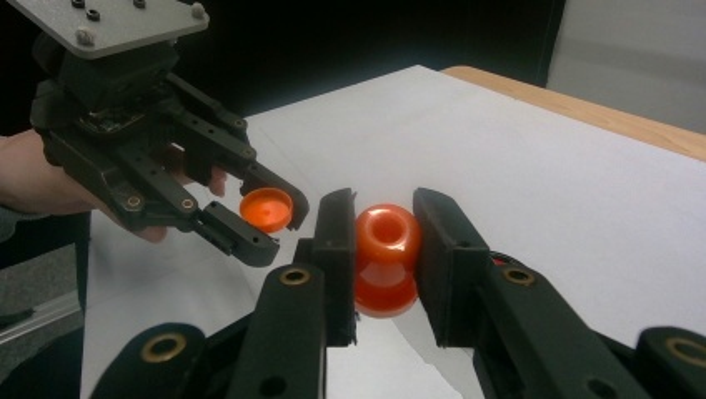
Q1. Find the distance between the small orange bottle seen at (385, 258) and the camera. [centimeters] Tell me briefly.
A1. The camera sees the small orange bottle seen at (385, 258) at a depth of 9.0cm.

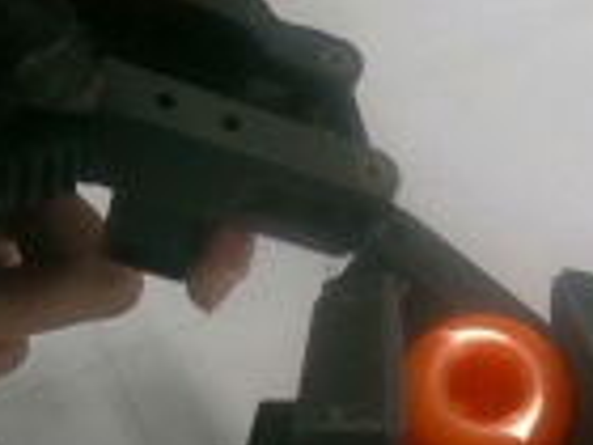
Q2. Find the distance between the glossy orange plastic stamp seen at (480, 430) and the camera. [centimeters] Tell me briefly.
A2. The camera sees the glossy orange plastic stamp seen at (480, 430) at a depth of 8.7cm.

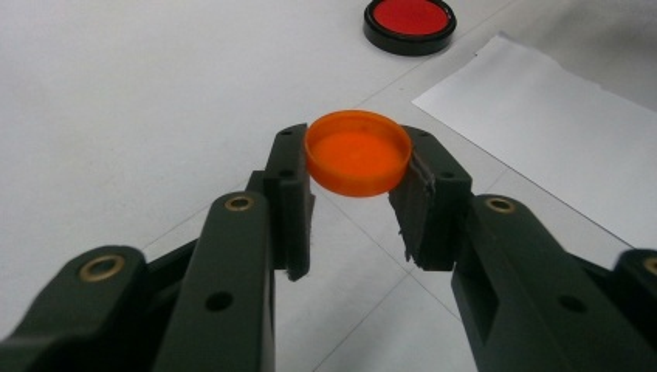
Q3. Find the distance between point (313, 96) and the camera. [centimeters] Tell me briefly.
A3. The camera sees point (313, 96) at a depth of 21.9cm.

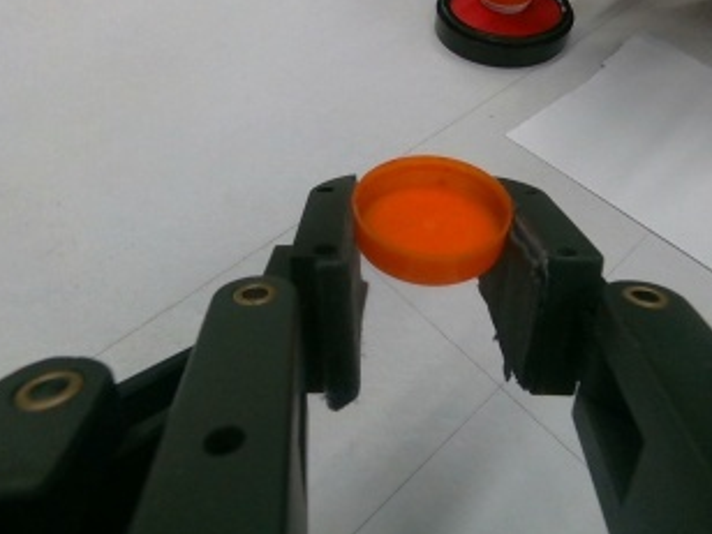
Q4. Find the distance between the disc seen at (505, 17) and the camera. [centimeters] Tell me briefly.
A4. The camera sees the disc seen at (505, 17) at a depth of 24.3cm.

